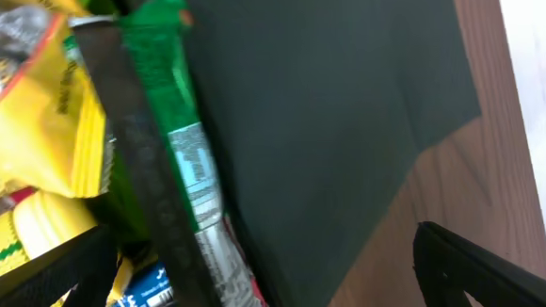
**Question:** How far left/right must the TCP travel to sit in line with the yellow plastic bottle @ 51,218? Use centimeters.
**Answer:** 8 centimeters left

